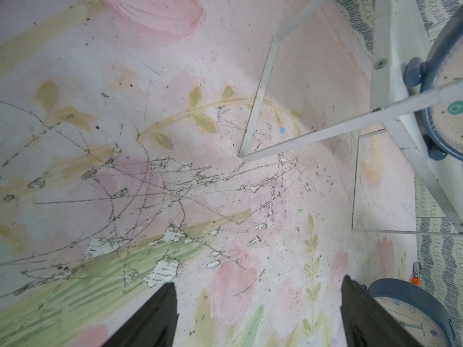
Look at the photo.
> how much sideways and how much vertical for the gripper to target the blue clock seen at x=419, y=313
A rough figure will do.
Right by 0.24 meters, down by 0.22 meters
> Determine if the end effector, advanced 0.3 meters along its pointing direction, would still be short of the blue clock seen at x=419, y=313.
Nope
